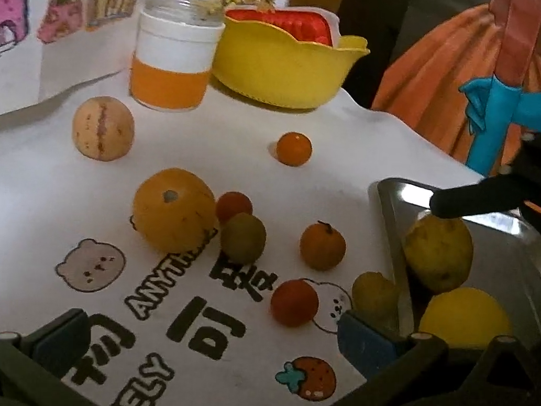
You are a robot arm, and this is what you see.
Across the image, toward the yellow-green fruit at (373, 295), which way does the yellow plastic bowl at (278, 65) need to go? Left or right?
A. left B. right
B.
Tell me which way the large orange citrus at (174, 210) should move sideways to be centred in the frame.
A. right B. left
A.
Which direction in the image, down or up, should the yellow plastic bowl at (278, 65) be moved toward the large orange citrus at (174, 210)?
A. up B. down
B.
